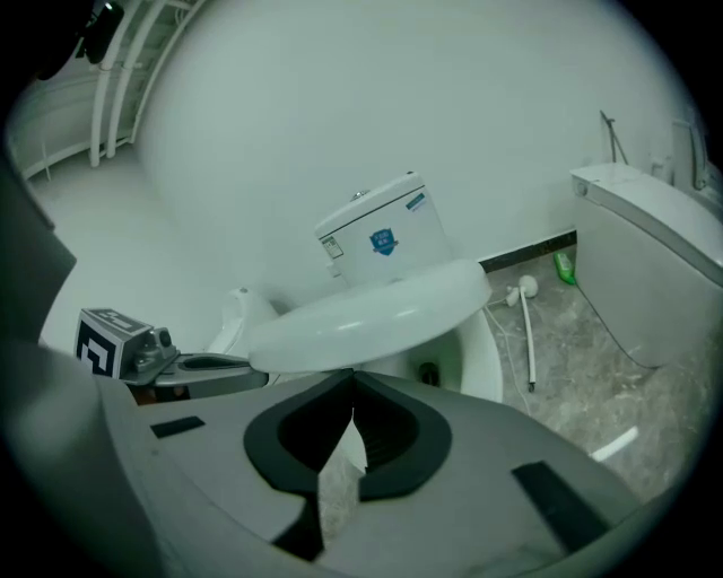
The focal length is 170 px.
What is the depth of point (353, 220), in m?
0.424
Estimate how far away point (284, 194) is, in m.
0.795
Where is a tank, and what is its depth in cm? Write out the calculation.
Pixel: (388, 234)
Edges: (330, 256), (436, 213)
Size in pixels = √((436 - 330)² + (256 - 213)²) = 114 px
Real size ≈ 31.6 cm
Depth = focal length · real size / size in pixels = 170 · 31.6 / 114 = 47.1 cm
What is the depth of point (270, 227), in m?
0.923
